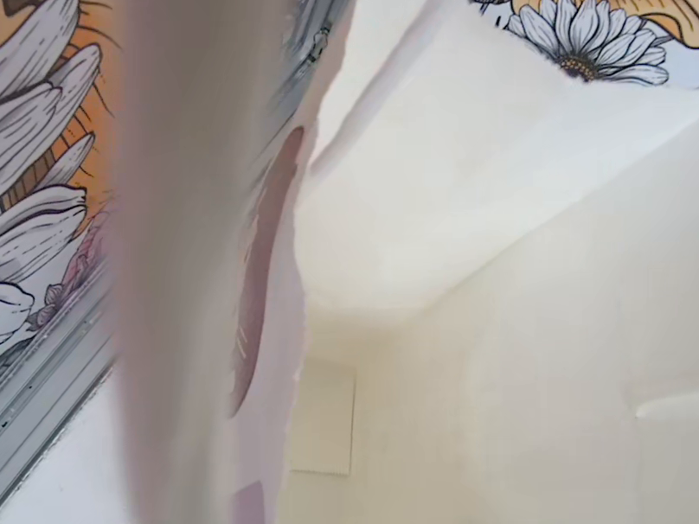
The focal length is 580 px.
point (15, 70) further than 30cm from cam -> no
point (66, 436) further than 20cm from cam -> yes
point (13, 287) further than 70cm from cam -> no
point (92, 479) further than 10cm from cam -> yes
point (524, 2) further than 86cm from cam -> no
